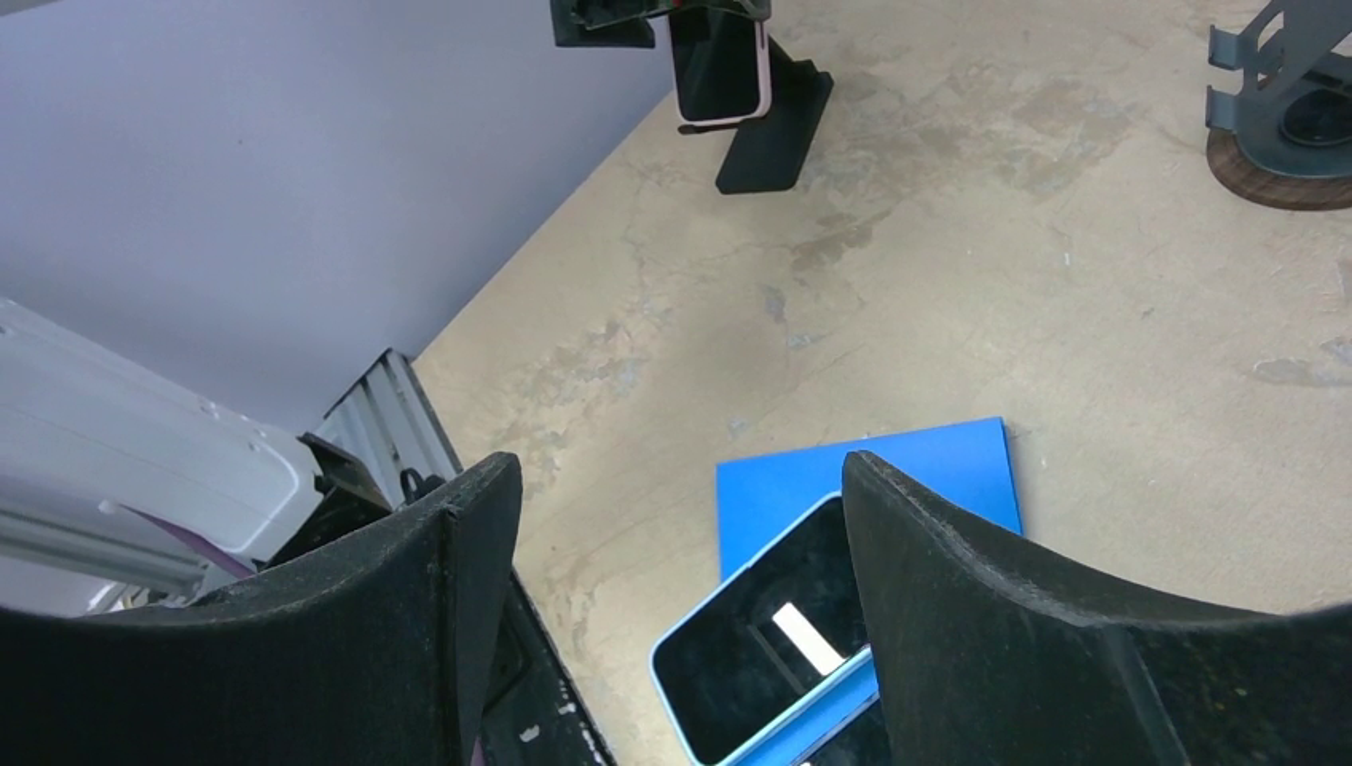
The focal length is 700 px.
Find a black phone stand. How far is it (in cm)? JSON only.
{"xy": [772, 142], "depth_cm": 54.3}
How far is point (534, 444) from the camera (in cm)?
53.3
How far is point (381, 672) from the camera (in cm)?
8.1
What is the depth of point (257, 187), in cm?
55.6
